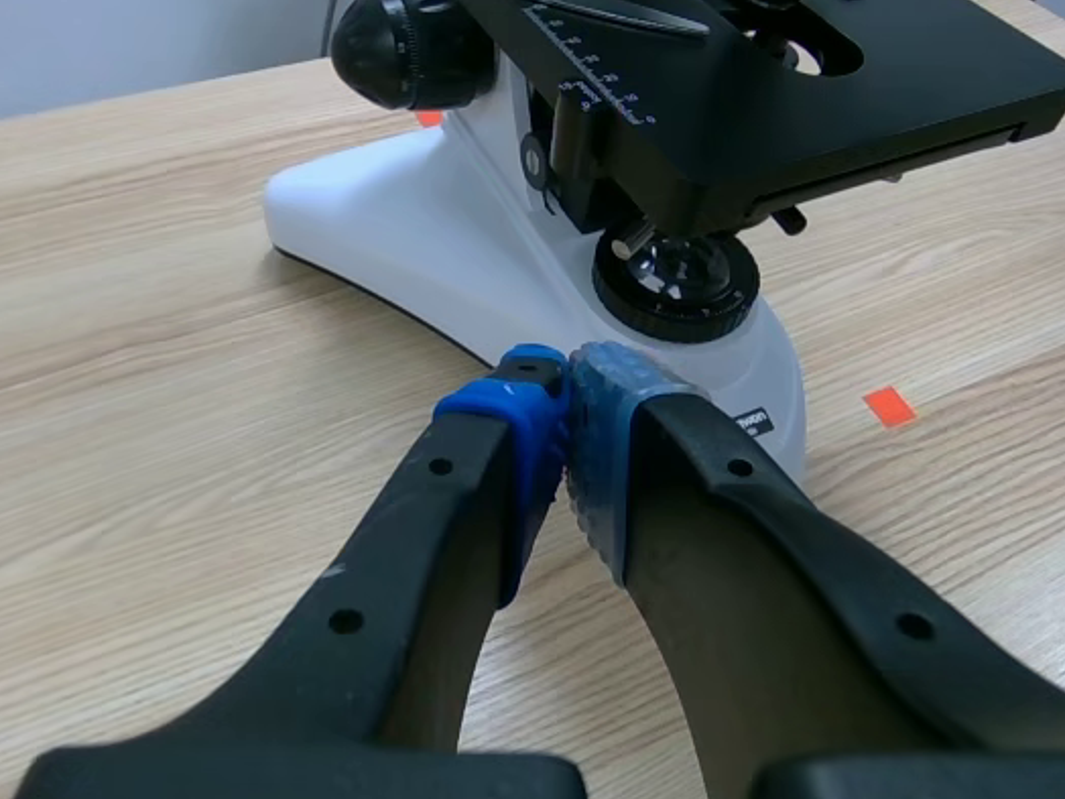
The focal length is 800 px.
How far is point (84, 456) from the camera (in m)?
0.34
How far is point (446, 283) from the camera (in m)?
0.35
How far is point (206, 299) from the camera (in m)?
0.40
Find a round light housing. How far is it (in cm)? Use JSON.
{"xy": [679, 285], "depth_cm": 30.1}
